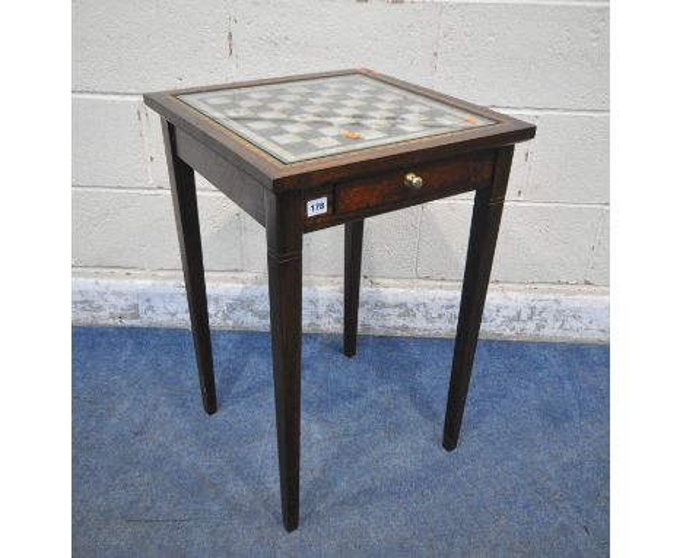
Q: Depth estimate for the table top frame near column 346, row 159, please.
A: About 1.49 metres.
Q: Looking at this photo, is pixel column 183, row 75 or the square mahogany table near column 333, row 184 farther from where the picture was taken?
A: Pixel column 183, row 75 sits farther back.
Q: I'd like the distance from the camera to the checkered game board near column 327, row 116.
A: Around 1.69 metres.
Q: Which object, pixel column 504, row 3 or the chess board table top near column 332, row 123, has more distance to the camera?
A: Pixel column 504, row 3 sits farther back.
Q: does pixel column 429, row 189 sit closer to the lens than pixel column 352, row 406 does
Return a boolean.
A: True
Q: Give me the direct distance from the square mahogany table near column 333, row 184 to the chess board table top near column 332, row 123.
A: Roughly 0.18 metres in a straight line.
